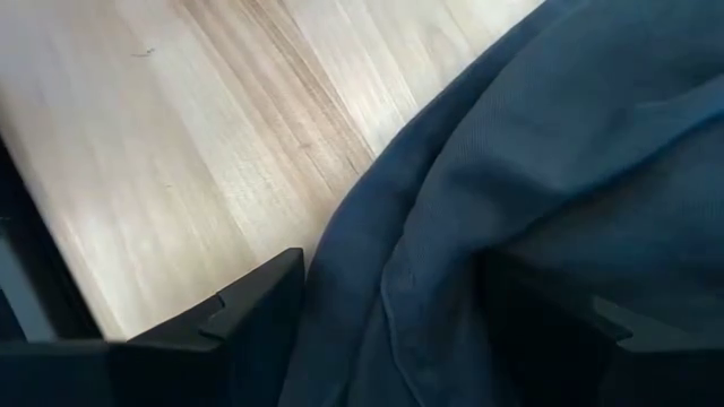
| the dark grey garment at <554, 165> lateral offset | Right: 1.6 inches. |
